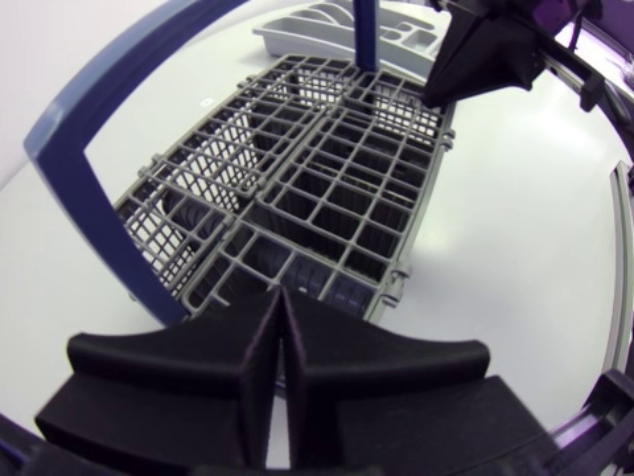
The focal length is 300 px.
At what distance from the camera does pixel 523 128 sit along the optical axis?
357mm

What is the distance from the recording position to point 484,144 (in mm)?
334

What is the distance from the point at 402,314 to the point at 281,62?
220 millimetres

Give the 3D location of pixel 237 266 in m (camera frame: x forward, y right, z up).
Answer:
(0.121, -0.033, -0.012)

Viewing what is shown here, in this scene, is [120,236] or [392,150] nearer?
[120,236]

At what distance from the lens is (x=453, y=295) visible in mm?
236

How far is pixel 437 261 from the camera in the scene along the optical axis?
0.831 feet

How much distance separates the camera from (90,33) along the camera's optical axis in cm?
34.0

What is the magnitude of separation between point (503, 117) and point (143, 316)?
0.532 m

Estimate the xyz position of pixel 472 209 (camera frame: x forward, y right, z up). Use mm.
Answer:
(281, 162, 27)

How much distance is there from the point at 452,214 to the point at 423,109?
0.432 ft

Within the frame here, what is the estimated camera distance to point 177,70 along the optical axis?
18.30 inches

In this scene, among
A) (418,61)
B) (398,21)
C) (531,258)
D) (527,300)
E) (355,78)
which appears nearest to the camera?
(355,78)

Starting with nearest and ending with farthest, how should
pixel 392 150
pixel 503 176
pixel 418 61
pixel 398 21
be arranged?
pixel 392 150
pixel 503 176
pixel 418 61
pixel 398 21

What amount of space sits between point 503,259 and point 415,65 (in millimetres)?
332

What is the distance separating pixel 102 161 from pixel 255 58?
1.058 ft

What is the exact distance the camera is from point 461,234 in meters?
0.267

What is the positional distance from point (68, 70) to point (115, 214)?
1.863 ft

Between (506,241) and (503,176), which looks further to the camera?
(503,176)

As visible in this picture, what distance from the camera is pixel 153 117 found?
1.257ft

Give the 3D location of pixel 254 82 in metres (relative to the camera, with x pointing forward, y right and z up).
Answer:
(0.194, -0.044, 0.113)

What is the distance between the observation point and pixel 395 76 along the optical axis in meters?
0.199

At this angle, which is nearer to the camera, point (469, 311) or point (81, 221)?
point (81, 221)
